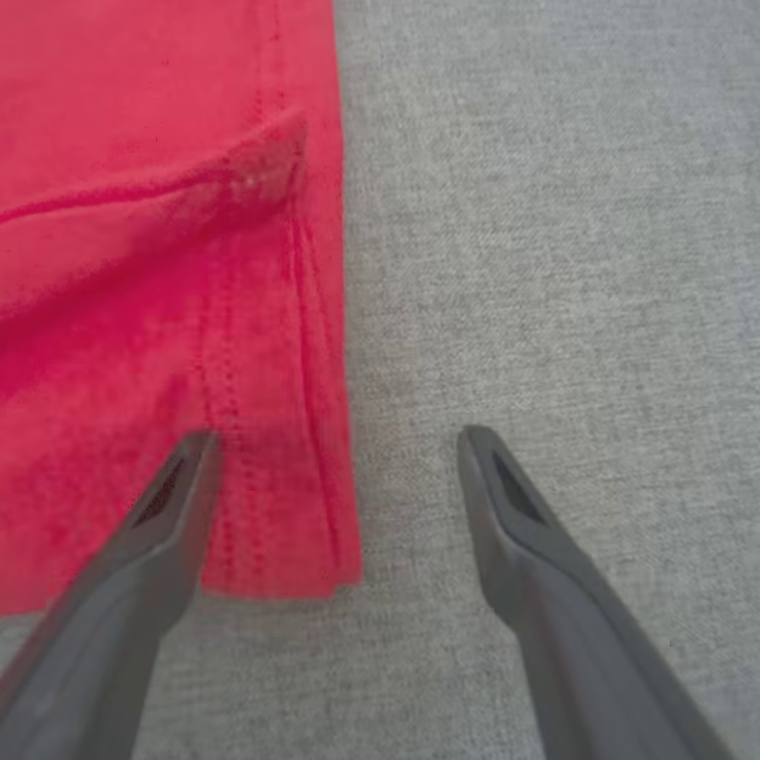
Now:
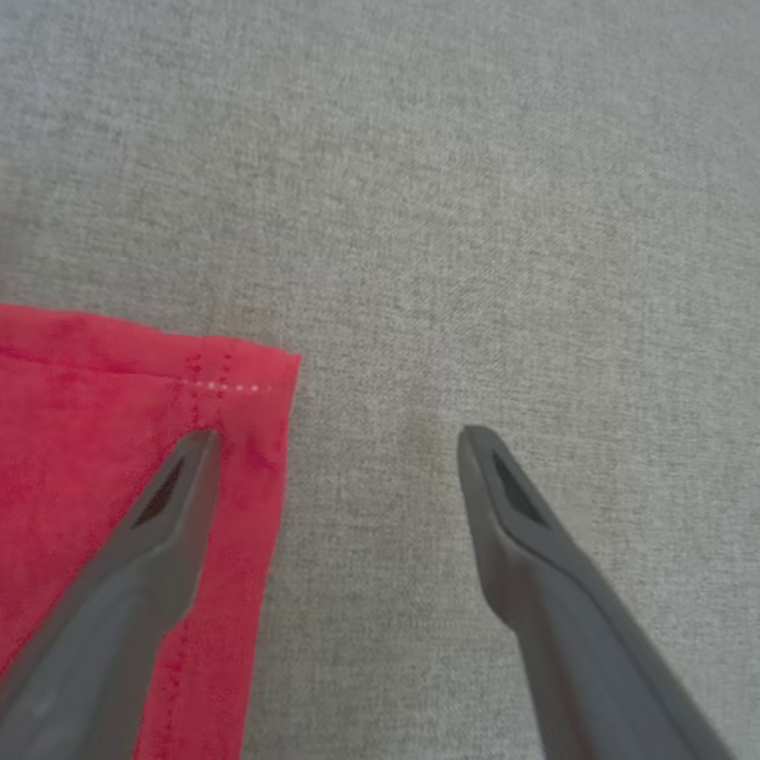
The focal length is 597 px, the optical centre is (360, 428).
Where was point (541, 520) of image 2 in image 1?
on the gripper
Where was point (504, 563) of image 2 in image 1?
on the gripper
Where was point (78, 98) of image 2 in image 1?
out of view
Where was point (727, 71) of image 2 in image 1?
out of view
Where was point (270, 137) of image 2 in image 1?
out of view
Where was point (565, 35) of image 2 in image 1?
out of view
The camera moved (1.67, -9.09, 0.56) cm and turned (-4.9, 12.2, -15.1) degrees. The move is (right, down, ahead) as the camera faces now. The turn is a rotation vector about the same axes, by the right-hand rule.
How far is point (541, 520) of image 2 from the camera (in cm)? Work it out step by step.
Same point in image 1: it moves with the camera, so can't triangulate
Depth by eye ≈ 8.7 cm
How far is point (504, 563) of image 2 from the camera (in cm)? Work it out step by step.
Same point in image 1: it moves with the camera, so can't triangulate
Depth by eye ≈ 8.3 cm
